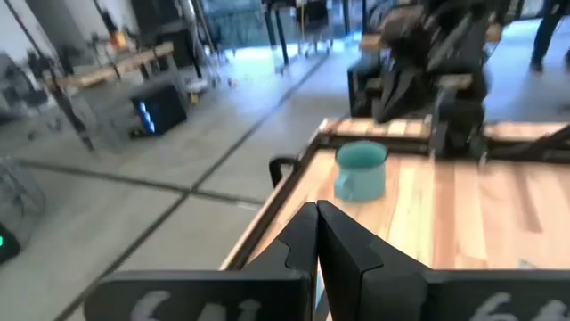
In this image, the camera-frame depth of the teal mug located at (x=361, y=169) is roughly 583 millimetres.
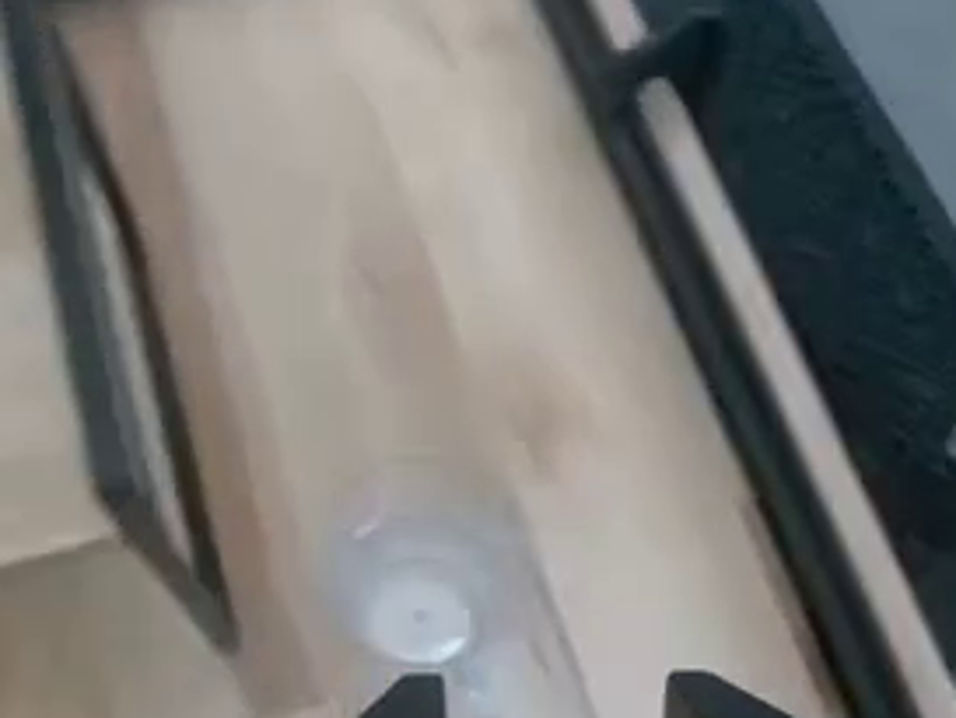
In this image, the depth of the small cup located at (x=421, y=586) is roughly 460 millimetres.
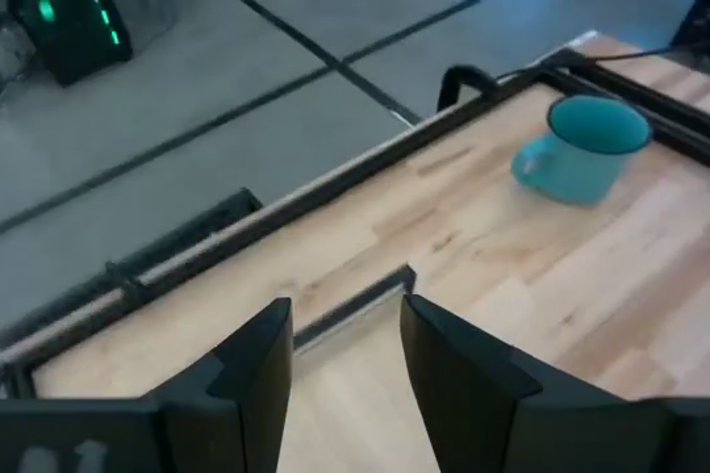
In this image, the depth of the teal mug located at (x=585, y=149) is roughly 478 millimetres.
